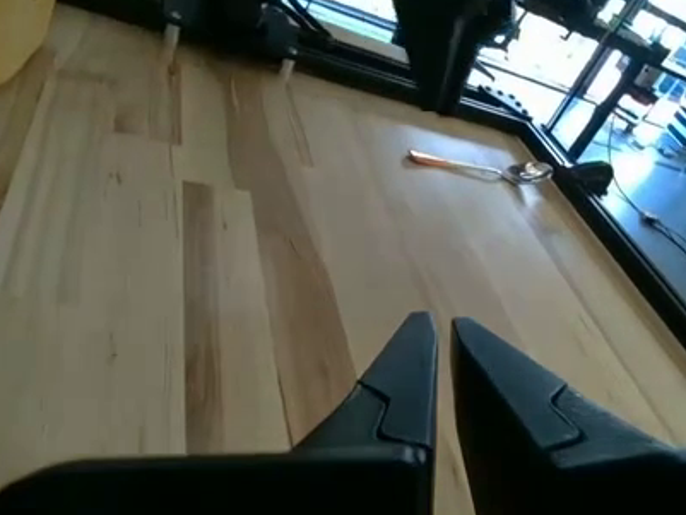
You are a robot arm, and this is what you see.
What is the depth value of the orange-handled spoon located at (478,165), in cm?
56.7 centimeters
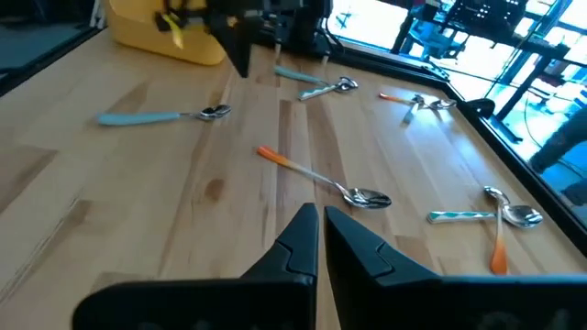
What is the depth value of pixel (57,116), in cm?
32.7 centimeters
